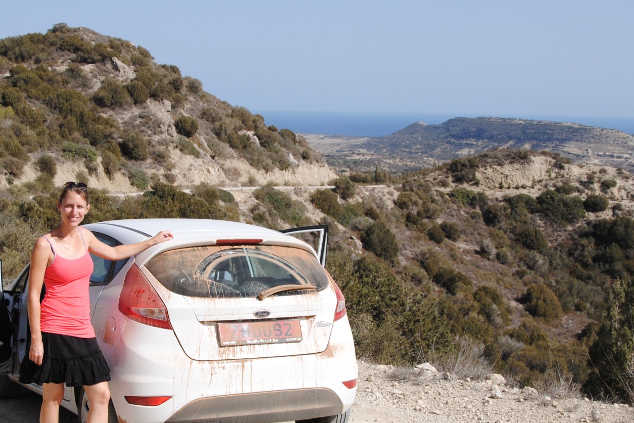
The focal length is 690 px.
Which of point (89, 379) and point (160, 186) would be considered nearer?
point (89, 379)

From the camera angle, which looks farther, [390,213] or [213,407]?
[390,213]

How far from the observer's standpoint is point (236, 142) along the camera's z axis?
39079 millimetres

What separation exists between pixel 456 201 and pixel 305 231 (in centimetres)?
3519

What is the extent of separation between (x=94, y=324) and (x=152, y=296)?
647 mm

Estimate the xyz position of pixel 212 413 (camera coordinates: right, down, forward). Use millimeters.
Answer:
(-613, 1184, 4021)

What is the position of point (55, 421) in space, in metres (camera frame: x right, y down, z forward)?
(-1.57, 1.26, 4.12)

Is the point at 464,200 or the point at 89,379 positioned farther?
the point at 464,200

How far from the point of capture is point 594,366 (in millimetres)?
9857

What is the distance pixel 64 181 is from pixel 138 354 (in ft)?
81.9

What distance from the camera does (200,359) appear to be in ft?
13.0

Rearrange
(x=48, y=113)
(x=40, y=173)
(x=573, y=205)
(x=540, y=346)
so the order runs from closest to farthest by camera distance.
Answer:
(x=540, y=346)
(x=40, y=173)
(x=48, y=113)
(x=573, y=205)

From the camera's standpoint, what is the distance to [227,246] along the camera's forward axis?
4.39 m

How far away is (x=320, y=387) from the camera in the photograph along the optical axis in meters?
4.32

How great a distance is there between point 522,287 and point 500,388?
2480cm

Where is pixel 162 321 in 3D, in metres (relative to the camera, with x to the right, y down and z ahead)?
(-0.89, 0.63, 3.95)

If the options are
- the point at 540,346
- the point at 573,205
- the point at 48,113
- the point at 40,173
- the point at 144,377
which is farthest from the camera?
the point at 573,205

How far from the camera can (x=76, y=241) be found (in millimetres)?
4058

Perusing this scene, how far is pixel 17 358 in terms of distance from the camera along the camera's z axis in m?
5.07

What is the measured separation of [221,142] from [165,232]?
34.4m

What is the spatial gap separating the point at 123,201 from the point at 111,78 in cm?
1757

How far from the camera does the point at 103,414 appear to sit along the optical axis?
4.02 meters

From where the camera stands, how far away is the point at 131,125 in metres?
34.7
